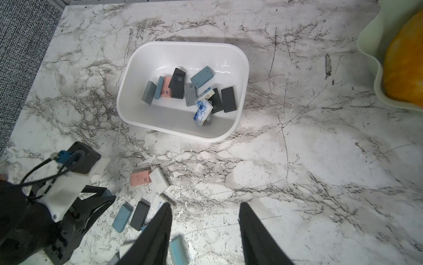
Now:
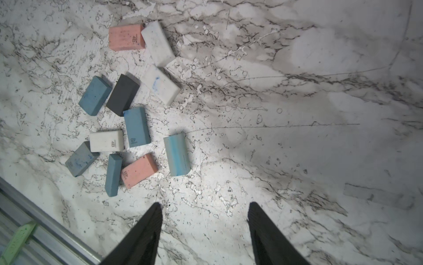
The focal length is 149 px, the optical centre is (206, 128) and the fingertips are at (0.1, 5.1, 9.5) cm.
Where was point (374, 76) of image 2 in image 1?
[280, 185]
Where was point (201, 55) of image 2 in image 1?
[184, 182]
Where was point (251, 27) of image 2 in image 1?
[209, 163]
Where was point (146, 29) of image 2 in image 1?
[152, 172]
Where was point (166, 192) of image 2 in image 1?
out of view
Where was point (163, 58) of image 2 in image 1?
[162, 189]
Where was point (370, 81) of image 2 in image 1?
[279, 188]
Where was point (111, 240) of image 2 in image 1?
out of view
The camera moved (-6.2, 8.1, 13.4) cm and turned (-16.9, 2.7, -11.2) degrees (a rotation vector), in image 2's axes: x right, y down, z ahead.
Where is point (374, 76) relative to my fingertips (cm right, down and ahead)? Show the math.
Match in image 1: (280, 185)
Lens distortion: small
Without the rotation = (280, 185) rotated by (16.9, -2.7, 11.2) degrees = (259, 149)
Shift in x = 259 - 374 = -115 px
Pixels from centre = 259 - 206 = 53 px
Depth = (focal length * move right - pixels from centre * move ahead) / shift = (149 * (-6.2) - 53 * 13.4) / (-115) = (-923.8 - 710.2) / (-115) = -1634 / (-115) = 14.2 cm
Right of the camera ≈ 16.2 cm
Down from the camera ≈ -4.6 cm
Offset = (right, down, depth) - fingertips = (16.2, -4.6, 14.2) - (0.1, 5.1, 9.5) = (16.1, -9.7, 4.7) cm
Between the fingers? no
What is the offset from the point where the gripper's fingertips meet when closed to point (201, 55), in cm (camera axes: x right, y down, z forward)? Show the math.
Match in image 1: (184, 182)
Lens distortion: small, but non-square pixels can throw off triangulation
Depth ≈ 17.7 cm
Right of the camera ≈ -0.6 cm
Down from the camera ≈ -8.1 cm
Offset = (right, down, depth) - fingertips = (-0.6, -8.1, 17.7) - (0.1, 5.1, 9.5) = (-0.7, -13.2, 8.2) cm
Between the fingers? no
